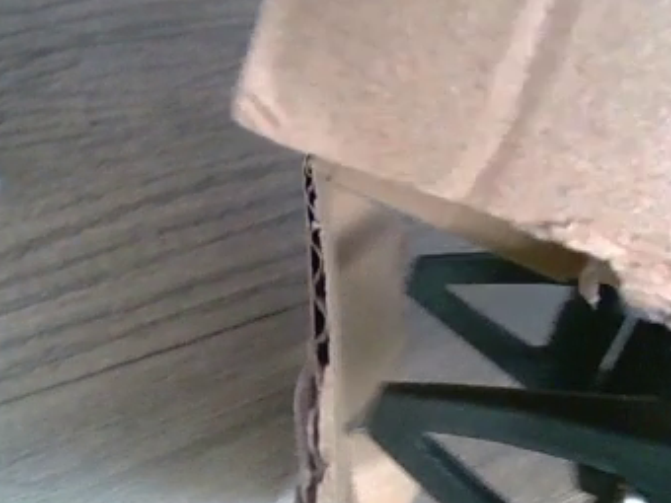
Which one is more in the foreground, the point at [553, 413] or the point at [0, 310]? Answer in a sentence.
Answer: The point at [553, 413] is the nearer one.
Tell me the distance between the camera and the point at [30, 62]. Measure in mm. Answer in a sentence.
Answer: The depth is 299 millimetres.
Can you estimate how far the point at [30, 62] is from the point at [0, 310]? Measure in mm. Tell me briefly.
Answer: roughly 97 millimetres
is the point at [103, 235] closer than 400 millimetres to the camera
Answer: Yes.
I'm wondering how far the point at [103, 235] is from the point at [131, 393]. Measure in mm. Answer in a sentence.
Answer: My estimate is 62 millimetres.
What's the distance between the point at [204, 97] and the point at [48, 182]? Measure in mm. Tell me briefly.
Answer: Close to 75 millimetres.
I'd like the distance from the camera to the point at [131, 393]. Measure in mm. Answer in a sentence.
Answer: That's 296 millimetres.
